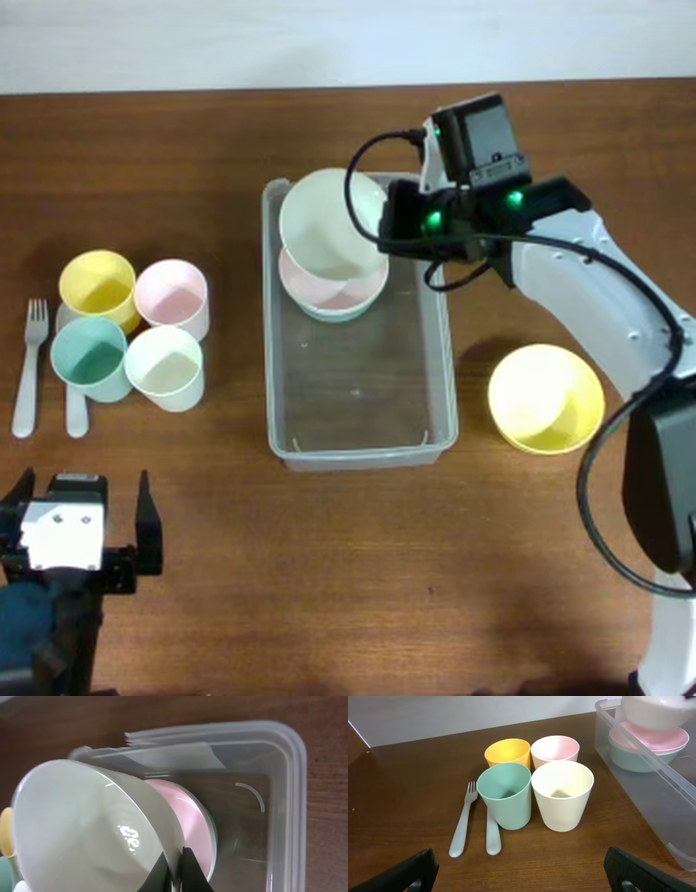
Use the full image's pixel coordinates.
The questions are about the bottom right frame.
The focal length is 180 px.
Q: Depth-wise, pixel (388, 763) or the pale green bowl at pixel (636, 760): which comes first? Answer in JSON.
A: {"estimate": "pale green bowl at pixel (636, 760)"}
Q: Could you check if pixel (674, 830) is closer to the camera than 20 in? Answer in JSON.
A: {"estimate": true}
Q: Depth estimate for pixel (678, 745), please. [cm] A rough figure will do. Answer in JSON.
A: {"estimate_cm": 28}
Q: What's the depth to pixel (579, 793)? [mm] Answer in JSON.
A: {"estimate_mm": 256}
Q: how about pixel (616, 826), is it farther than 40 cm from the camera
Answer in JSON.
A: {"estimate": false}
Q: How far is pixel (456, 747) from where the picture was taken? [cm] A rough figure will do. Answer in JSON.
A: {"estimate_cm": 53}
